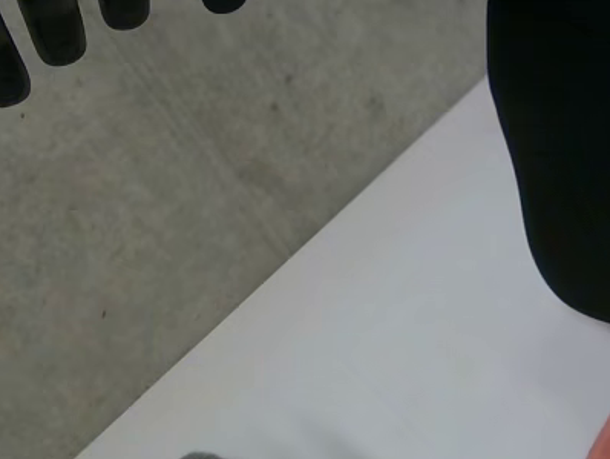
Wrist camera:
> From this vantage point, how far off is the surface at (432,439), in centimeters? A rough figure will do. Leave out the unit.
34
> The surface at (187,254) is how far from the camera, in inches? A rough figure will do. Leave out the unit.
27
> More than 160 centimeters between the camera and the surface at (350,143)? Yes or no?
no
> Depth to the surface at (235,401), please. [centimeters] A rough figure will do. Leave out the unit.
52
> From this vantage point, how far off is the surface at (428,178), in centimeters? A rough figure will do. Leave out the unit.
67
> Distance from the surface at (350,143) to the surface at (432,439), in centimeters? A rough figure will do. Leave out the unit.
49
